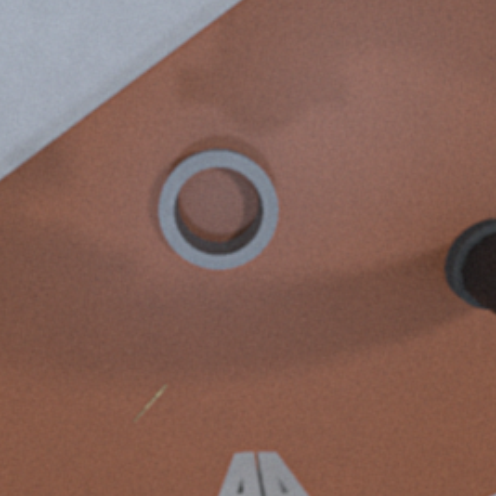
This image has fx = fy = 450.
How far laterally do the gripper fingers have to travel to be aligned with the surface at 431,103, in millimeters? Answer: 188 millimeters right
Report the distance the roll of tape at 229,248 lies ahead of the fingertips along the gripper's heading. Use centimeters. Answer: Roughly 31.2 centimeters
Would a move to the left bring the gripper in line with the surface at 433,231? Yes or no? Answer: No
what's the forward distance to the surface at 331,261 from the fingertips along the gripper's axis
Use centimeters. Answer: Roughly 33.9 centimeters
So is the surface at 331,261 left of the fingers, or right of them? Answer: Right
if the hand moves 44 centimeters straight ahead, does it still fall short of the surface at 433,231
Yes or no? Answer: No
